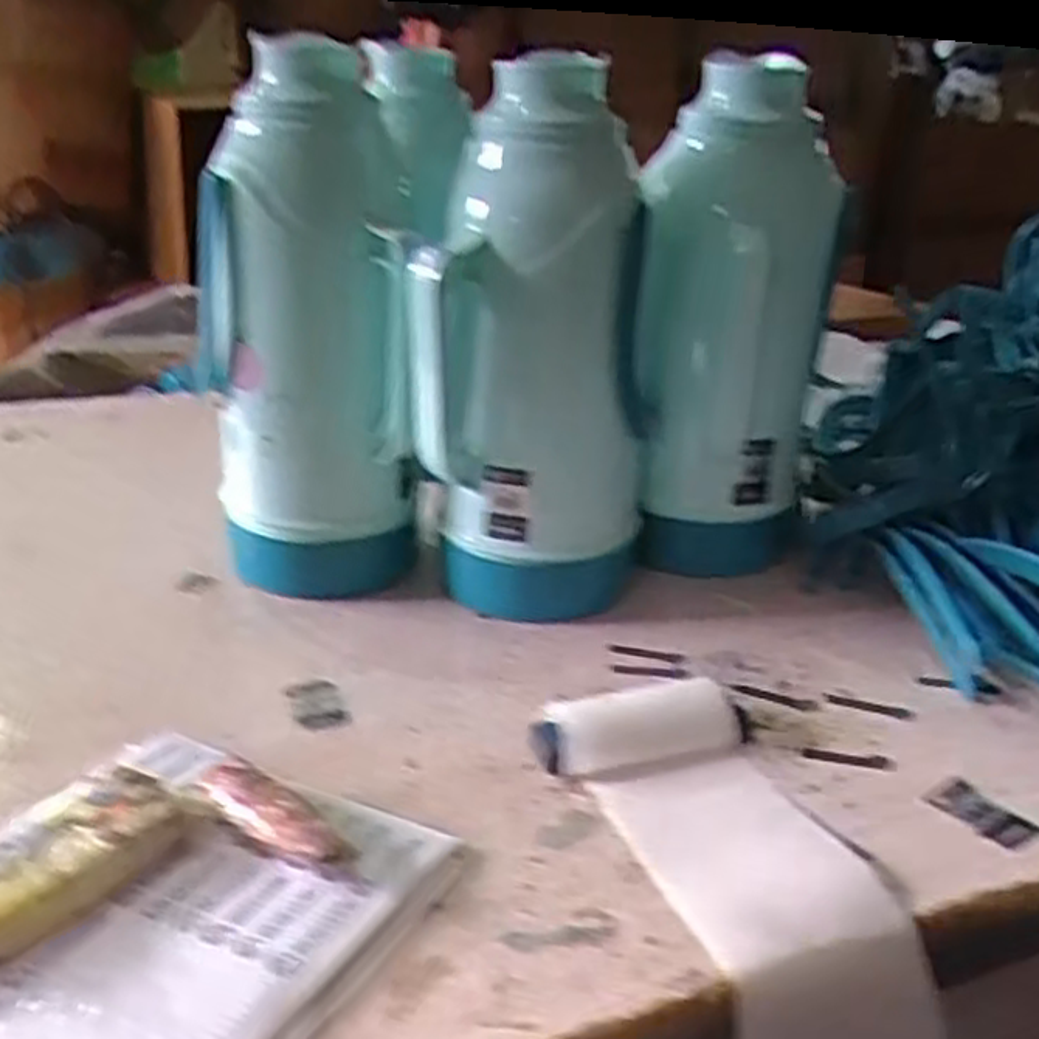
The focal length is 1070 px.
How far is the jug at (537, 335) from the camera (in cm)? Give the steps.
Edges: (527, 53), (523, 620)
Real span ≈ 40.6 cm
Span in pixels = √((527 − 523)² + (620 − 53)²) = 567 px
Depth = focal length × real span / span in pixels = 1070 × 40.6 / 567 = 76.6 cm
